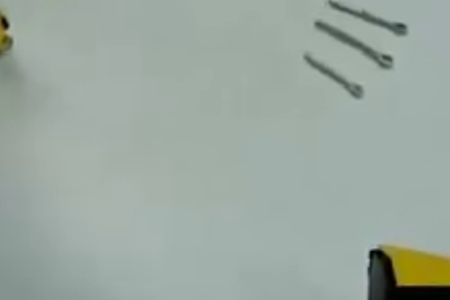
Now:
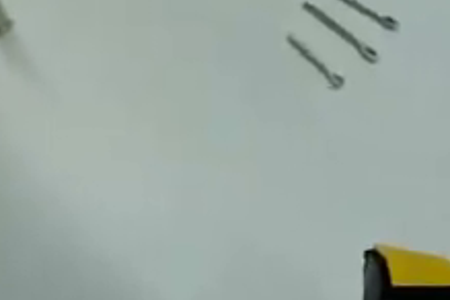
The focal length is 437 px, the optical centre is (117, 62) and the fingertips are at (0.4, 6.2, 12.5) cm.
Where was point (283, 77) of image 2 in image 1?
[297, 92]
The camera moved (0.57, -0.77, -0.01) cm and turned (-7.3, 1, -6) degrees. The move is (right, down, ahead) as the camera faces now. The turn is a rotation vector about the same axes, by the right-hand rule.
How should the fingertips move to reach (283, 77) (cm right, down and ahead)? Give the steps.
In image 1: (297, 92)
Lens distortion: too large to triangulate
Depth by eye ≈ 20.5 cm
Right of the camera ≈ 8.2 cm
Down from the camera ≈ 0.7 cm
From the fingertips = (right, down, depth) - fingertips = (8.2, 0.7, 20.5) - (0.4, 6.2, 12.5) = (7.8, -5.5, 8.0) cm
If I closed now, would that point be between the fingertips? no
